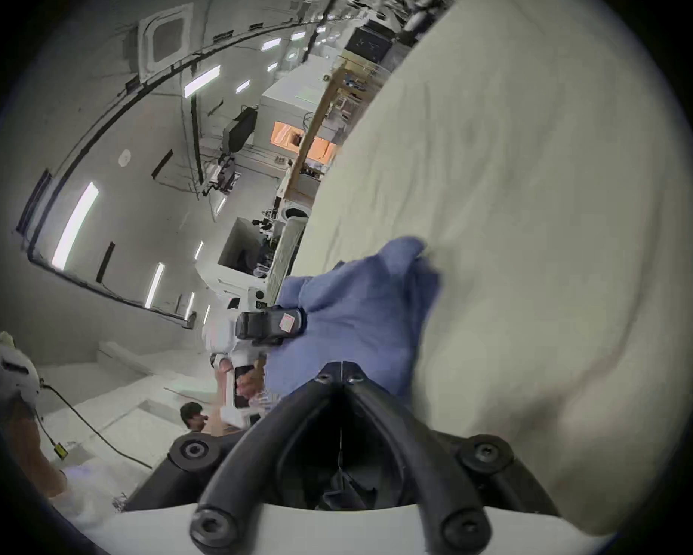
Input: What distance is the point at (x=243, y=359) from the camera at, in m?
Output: roughly 0.31 m
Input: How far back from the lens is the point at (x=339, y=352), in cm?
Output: roughly 20 cm
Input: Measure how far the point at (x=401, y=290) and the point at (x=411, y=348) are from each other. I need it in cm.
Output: roughly 5 cm
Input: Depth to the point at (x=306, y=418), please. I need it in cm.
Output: roughly 7 cm
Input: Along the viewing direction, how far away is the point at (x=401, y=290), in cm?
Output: roughly 18 cm
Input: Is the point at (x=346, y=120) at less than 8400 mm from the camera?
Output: yes
